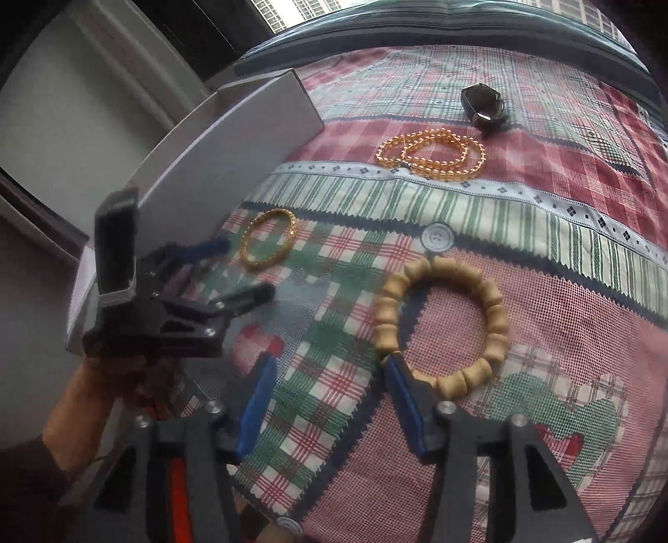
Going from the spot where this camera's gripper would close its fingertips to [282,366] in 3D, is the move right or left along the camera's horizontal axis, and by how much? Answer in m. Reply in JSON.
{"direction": "left", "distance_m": 0.034}

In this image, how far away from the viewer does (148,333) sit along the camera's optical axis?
5.42 inches

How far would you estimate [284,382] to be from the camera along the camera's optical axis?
0.169 meters

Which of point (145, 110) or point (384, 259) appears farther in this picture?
point (145, 110)

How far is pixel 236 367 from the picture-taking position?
0.621 feet

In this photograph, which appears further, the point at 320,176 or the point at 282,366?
the point at 320,176

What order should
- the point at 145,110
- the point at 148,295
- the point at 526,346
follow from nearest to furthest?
the point at 526,346, the point at 148,295, the point at 145,110

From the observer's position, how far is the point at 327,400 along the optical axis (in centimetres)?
15.3

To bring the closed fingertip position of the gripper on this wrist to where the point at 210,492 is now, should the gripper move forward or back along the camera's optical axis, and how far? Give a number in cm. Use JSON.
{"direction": "back", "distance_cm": 8.6}

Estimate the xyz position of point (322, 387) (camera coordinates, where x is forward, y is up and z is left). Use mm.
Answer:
(158, -64, 4)

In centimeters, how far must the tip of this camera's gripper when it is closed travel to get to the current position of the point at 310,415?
5.3

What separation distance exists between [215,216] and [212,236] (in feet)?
0.084

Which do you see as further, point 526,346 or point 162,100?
point 162,100

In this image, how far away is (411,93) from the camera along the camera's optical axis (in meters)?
0.261

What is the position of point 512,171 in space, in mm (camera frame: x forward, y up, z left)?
(158, 98, -153)

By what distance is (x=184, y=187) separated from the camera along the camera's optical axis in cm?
23.5

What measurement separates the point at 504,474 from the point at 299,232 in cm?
22.4

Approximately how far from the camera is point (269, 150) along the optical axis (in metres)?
0.274

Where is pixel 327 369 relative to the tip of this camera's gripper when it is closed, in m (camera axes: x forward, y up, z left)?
(0.034, -0.017, 0.002)

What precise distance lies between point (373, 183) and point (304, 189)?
73 mm

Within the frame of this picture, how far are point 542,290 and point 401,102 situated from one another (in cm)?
27.9

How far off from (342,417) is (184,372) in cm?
16.2

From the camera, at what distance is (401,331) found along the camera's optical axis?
15.1cm

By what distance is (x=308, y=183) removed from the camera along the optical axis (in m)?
0.251

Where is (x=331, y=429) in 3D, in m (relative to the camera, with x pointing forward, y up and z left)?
(0.144, -0.088, -0.001)

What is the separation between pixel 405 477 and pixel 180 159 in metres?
0.331

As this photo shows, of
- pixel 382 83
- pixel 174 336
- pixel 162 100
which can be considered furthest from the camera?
pixel 162 100
